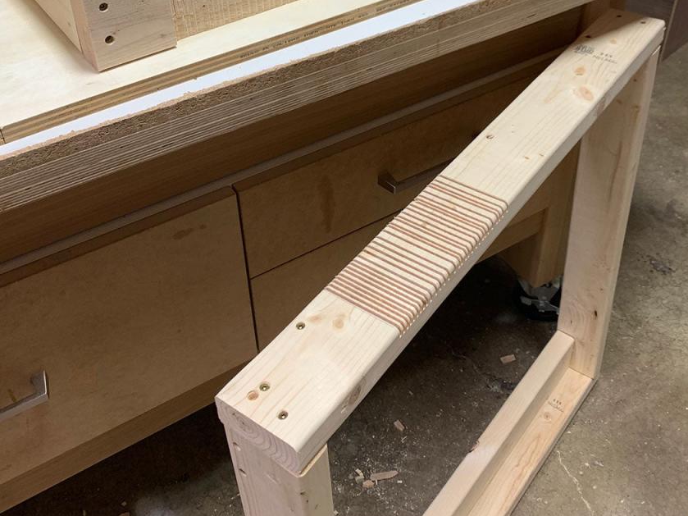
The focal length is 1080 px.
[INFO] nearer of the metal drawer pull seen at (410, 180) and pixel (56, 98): pixel (56, 98)
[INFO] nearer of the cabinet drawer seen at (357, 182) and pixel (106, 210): pixel (106, 210)
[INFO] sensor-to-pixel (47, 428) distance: 1.27 m
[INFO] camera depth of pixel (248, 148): 1.26 m
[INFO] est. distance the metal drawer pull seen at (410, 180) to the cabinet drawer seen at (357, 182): 0.08 m
